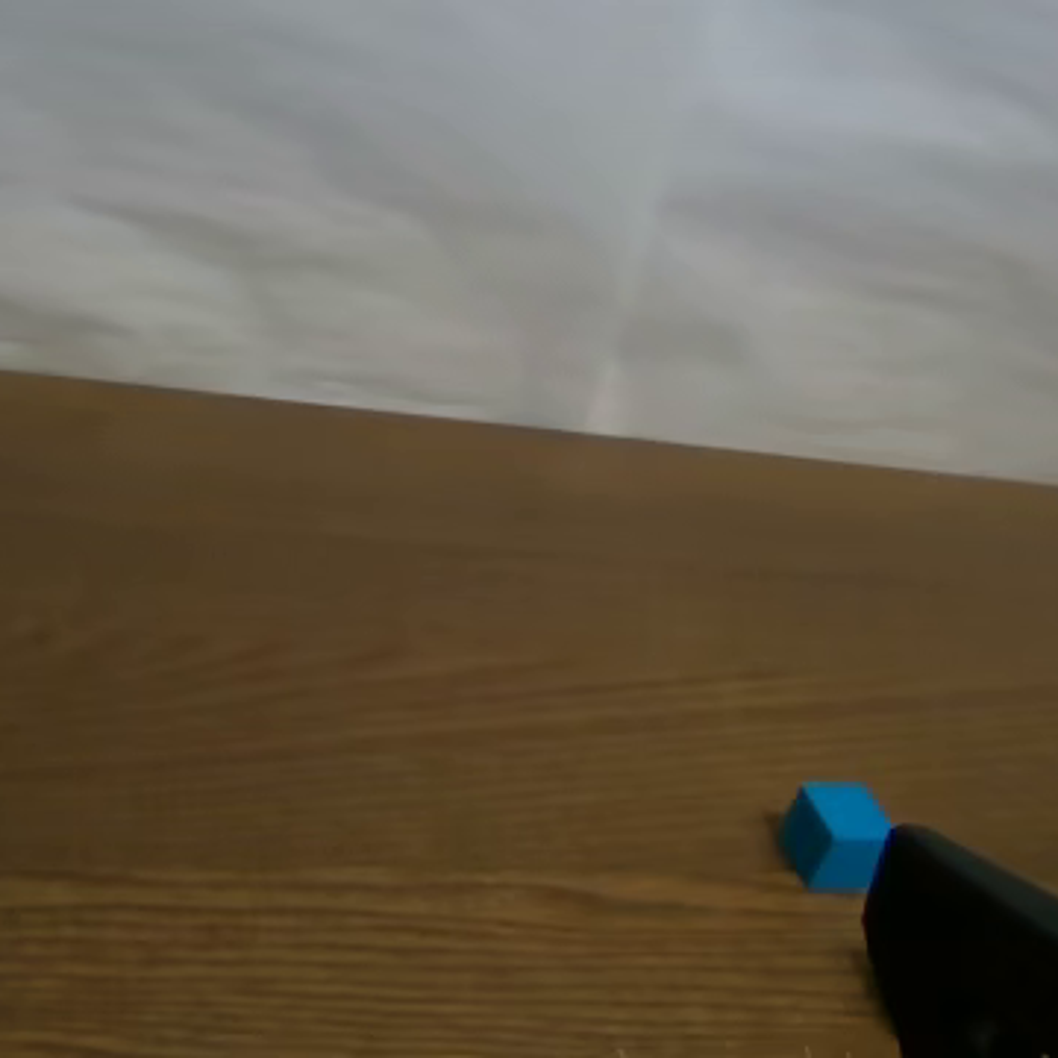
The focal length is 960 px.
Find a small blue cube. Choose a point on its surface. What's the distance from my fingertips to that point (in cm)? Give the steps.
Where the fingertips would meet: at (401, 883), depth ~ 9.6 cm
Small blue cube: at (836, 833), depth ~ 33.1 cm
Ahead = object depth - fingertip depth = 33.1 - 9.6 = 23.5 cm
Right of the fingertips ~ 15.3 cm
Down from the fingertips ~ 7.0 cm
Total distance = sqrt(ahead**2 + right**2 + down**2) = sqrt(23.5**2 + 15.3**2 + 7.0**2) = 28.9 cm
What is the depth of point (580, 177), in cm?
58.2
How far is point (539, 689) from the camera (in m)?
0.416
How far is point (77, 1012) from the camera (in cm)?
25.8
